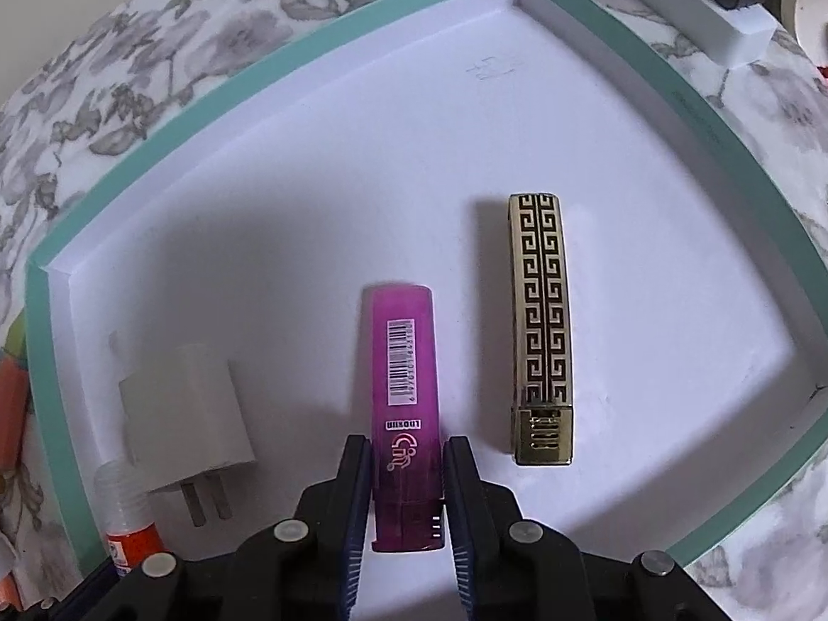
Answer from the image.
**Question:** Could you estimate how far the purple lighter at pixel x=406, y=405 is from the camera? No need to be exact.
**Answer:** 12 cm

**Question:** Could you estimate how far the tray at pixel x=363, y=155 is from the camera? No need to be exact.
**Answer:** 16 cm

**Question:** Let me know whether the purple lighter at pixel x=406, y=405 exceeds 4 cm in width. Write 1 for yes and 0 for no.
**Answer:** 0

